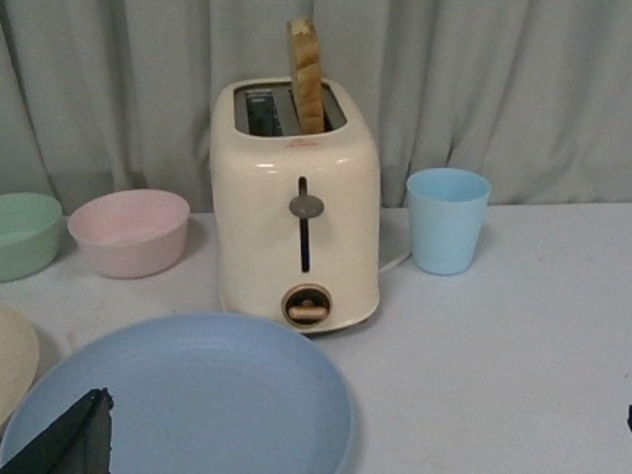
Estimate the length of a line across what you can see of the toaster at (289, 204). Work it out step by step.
True size ~ 12.6 cm
Opposite edges: (215, 208), (380, 201)
Size in the image = sqrt((380 - 215)**2 + (208 - 201)**2) = 165 px
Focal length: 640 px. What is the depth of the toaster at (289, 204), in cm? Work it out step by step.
Depth = focal length * true size / size in the image = 640 * 12.6 / 165 = 48.9 cm
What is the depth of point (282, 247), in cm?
47.5
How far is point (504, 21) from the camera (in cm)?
57.6
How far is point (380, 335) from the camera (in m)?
0.53
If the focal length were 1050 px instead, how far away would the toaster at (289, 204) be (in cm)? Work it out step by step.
Depth = focal length * true size / size in the image = 1050 * 12.6 / 165 = 80.2 cm
